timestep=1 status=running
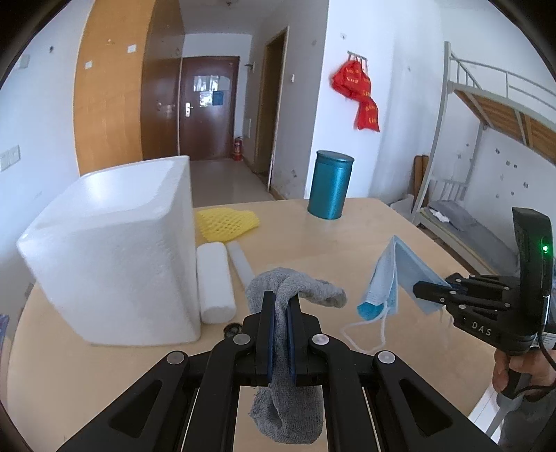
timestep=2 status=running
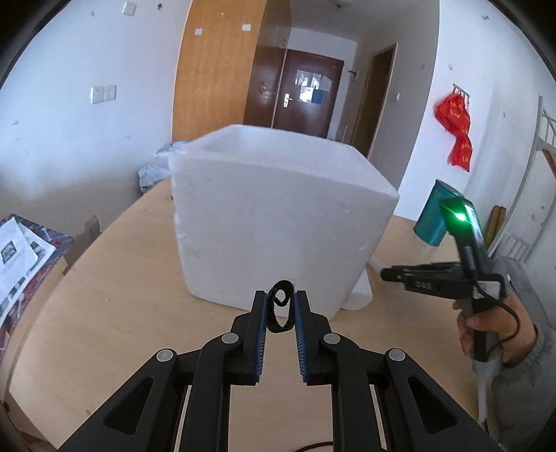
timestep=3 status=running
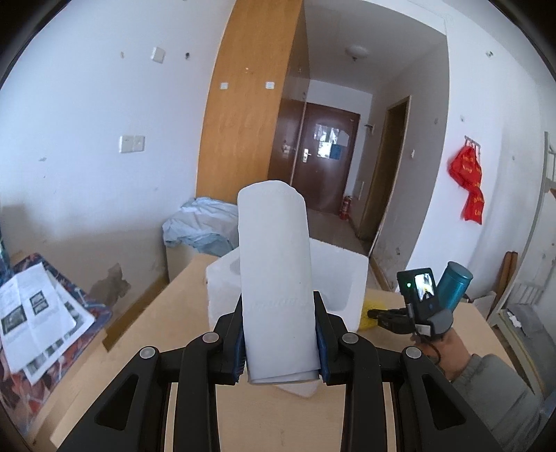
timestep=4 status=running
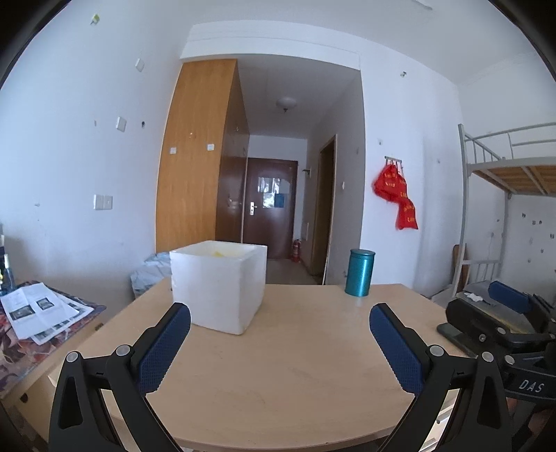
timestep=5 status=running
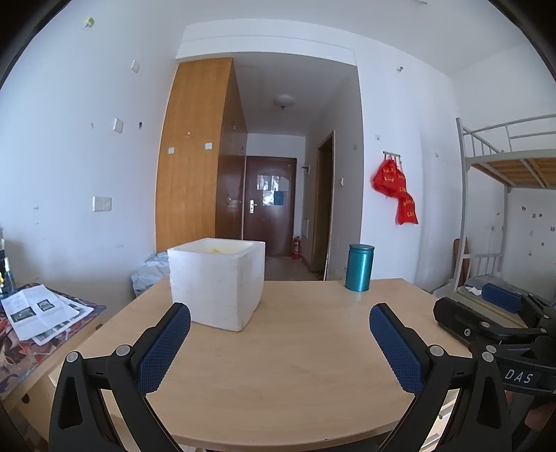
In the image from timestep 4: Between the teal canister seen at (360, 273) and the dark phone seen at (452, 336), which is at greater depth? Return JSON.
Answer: {"estimate": "teal canister"}
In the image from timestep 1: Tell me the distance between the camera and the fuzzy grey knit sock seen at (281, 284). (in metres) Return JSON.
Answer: {"estimate_m": 0.12}
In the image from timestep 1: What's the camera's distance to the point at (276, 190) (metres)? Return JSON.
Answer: {"estimate_m": 2.36}
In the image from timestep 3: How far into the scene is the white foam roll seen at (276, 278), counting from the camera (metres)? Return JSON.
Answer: {"estimate_m": 0.09}
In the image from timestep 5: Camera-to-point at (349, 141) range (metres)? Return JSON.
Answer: {"estimate_m": 1.99}
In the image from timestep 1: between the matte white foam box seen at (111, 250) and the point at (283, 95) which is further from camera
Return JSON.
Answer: {"estimate": "point at (283, 95)"}
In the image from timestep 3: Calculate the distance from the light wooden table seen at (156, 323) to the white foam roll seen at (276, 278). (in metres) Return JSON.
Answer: {"estimate_m": 0.34}
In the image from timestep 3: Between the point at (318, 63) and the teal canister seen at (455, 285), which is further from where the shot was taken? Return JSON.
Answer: {"estimate": "point at (318, 63)"}
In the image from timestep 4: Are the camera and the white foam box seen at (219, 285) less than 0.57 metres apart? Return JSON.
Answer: {"estimate": true}
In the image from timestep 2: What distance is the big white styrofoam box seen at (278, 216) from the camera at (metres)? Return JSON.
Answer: {"estimate_m": 0.15}
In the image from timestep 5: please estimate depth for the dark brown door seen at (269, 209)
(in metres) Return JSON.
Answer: {"estimate_m": 4.33}
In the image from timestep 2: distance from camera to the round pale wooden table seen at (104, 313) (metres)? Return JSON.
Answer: {"estimate_m": 0.17}
